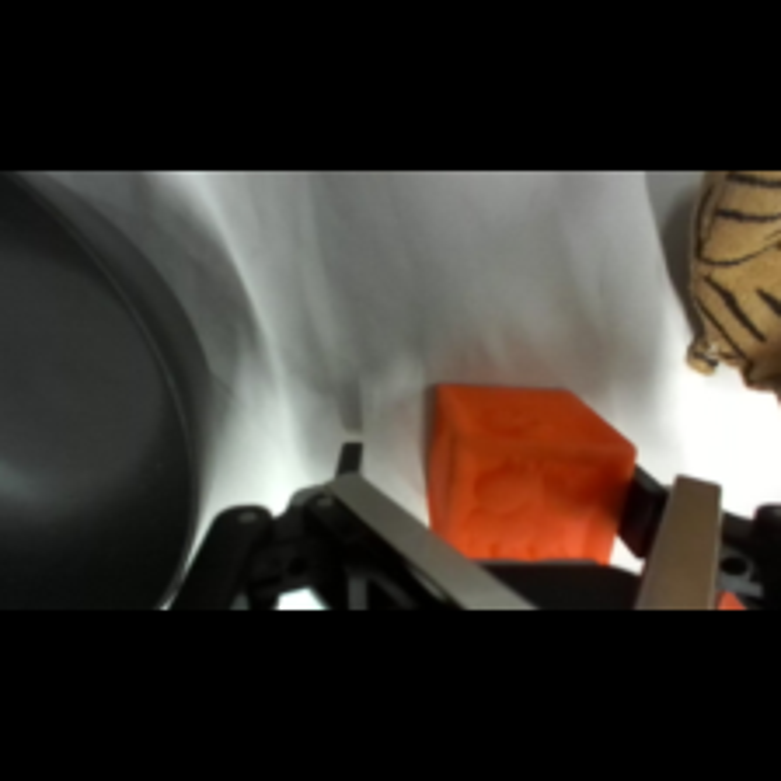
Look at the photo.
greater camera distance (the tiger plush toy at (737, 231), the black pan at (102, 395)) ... black pan
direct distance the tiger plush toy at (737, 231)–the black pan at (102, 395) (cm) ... 23
